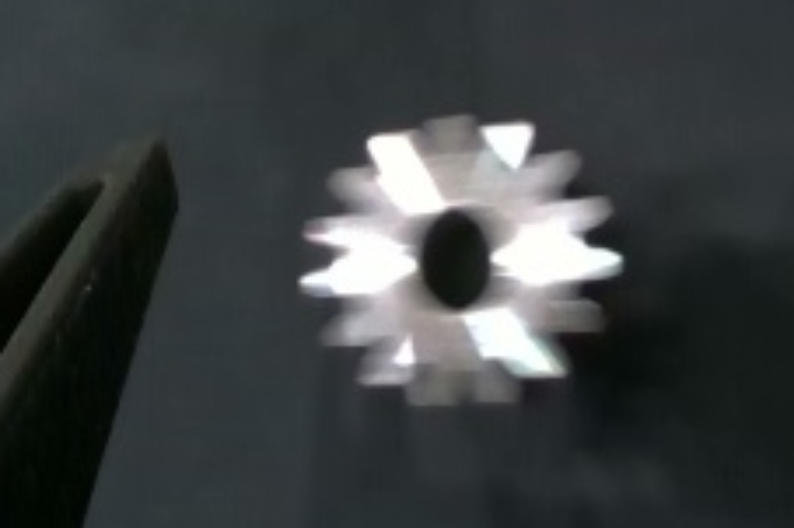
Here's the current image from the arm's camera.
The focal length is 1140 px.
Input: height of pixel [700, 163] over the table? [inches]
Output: 0.0 inches.
